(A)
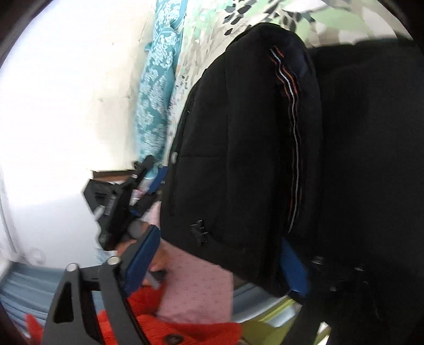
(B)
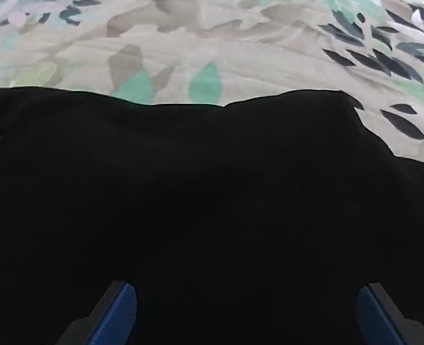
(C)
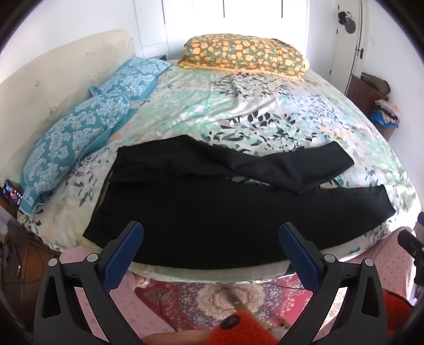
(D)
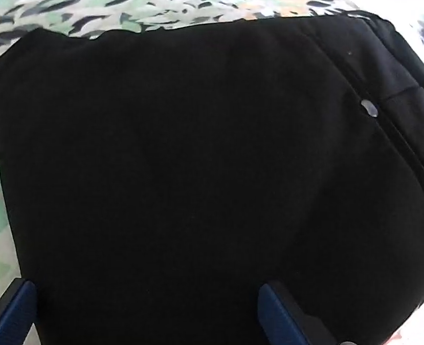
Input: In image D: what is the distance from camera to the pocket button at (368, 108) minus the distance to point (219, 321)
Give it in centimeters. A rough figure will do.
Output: Around 6 centimeters deeper.
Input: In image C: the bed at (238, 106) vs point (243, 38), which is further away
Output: It would be point (243, 38).
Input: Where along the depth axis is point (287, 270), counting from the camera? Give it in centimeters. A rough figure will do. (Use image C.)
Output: Somewhere near 27 centimeters.
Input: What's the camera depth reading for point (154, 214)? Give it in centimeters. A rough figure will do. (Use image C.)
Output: Around 35 centimeters.
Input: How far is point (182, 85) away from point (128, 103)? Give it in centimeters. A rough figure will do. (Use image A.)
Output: Straight line: 50 centimeters.
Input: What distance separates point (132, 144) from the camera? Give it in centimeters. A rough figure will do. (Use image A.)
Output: It's about 83 centimeters away.
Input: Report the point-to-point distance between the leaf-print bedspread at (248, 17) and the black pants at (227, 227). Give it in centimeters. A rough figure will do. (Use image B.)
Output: 22 centimeters or so.
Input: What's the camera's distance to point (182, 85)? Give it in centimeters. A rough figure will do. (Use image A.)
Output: Depth: 45 centimeters.
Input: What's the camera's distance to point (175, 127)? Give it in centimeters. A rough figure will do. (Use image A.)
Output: Close to 54 centimeters.
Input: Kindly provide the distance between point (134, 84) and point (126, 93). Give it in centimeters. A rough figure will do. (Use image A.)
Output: It's about 7 centimeters.
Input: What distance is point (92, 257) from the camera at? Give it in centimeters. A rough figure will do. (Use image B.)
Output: Somewhere near 14 centimeters.
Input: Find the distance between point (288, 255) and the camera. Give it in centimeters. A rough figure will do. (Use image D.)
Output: Maybe 12 centimeters.
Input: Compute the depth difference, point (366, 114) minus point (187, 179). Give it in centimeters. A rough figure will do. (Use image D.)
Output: That's about 3 centimeters.
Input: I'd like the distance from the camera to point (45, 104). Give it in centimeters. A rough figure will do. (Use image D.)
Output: Maybe 15 centimeters.
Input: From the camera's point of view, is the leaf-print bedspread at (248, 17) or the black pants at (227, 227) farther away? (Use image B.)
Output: I'd go with the leaf-print bedspread.
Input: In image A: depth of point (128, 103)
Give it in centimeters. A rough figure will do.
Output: Depth: 75 centimeters.
